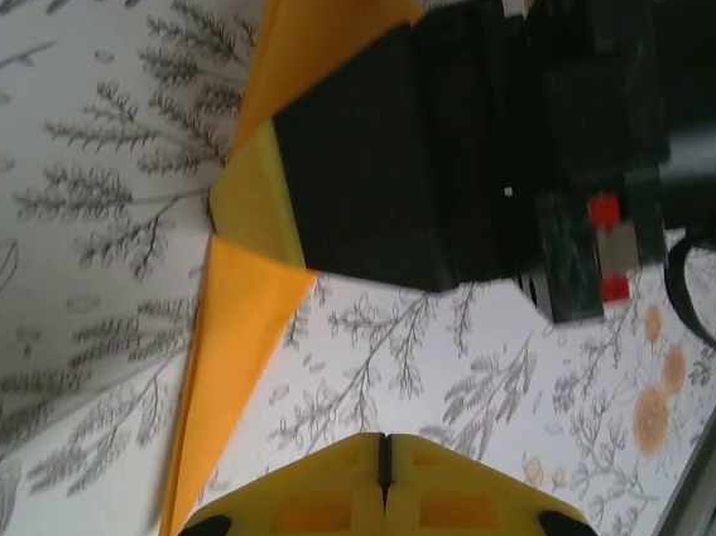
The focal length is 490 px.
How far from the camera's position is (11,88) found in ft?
0.394

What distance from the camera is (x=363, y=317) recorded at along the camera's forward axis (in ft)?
0.561

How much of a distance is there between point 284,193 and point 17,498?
0.311 ft

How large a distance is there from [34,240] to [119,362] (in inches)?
1.42

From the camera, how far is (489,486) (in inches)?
2.69

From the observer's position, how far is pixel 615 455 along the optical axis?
9.96 inches

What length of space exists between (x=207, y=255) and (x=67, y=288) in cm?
3.6

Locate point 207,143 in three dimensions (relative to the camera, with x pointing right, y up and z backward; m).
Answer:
(-0.044, 0.036, -0.145)

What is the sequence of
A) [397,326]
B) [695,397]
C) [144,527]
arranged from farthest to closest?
[695,397]
[397,326]
[144,527]

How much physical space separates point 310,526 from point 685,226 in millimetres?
102

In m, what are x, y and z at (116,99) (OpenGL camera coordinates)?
(-0.064, 0.045, -0.132)

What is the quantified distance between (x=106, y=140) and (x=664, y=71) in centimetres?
13.1

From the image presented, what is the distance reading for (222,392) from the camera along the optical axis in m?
0.142

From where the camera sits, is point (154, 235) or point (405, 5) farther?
point (405, 5)

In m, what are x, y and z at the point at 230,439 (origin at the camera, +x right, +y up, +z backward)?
(-0.037, -0.050, -0.143)

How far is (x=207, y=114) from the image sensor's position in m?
0.145

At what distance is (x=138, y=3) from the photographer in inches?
5.38

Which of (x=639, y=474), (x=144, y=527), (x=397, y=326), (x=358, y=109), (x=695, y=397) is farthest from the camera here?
(x=695, y=397)

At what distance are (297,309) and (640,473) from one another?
23.2cm

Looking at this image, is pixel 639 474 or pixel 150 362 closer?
pixel 150 362

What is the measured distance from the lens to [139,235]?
13.3 cm

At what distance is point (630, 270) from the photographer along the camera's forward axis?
8.5 cm
